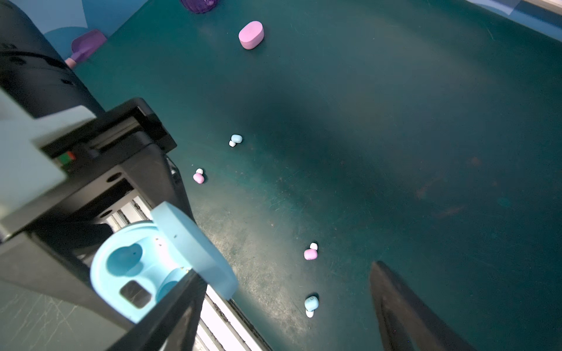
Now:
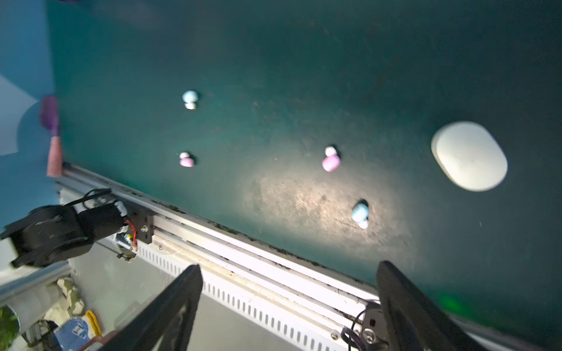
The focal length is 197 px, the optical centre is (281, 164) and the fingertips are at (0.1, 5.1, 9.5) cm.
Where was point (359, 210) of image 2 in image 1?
[312, 301]
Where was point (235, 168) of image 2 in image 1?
[235, 209]
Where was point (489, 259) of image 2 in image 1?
out of view
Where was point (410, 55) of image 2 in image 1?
[383, 222]
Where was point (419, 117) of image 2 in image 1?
[373, 260]
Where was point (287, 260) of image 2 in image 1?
[230, 311]
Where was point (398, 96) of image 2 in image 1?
[368, 240]
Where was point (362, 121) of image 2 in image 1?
[341, 240]
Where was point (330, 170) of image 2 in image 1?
[307, 258]
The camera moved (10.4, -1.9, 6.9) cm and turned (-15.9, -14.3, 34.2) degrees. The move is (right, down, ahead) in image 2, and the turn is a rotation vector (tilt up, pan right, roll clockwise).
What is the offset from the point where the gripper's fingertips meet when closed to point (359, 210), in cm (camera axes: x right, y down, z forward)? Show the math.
In image 1: (312, 301)
Lens distortion: small, but non-square pixels can throw off triangulation
Depth by eye ≈ 23.4 cm
Right of the camera ≈ 9.2 cm
Down from the camera ≈ 5.1 cm
Offset = (right, down, depth) - fingertips = (9.2, 5.1, 23.4) - (0.1, 5.1, 9.5) = (9.1, 0.0, 13.9) cm
Would closing now pinch that exact spot? no
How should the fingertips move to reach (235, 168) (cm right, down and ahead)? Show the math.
In image 1: (235, 209)
Lens distortion: small
Corrected for the turn = (235, 209) rotated by (15.9, 14.3, -34.2) degrees = (299, 159)
Parallax in x = 299 - 235 = 64 px
Pixels from centre = 299 - 281 = 18 px
Depth = (focal length × move right - pixels from centre × move ahead) / parallax = (197 × 10.4 - 18 × 6.9) / 64 = (2048.8 - 124.2) / 64 = 1924.6 / 64 = 30.1 cm
Right of the camera = (x - centre x) × depth / focal length = (235 - 281) × 30.1 / 197 = -7.0 cm
Down from the camera = (y - centre y) × depth / focal length = (168 - 164) × 30.1 / 197 = 0.6 cm
Offset = (right, down, depth) - fingertips = (-7.0, 0.6, 30.1) - (0.1, 5.1, 9.5) = (-7.1, -4.5, 20.6) cm
Would closing now pinch that exact spot? no
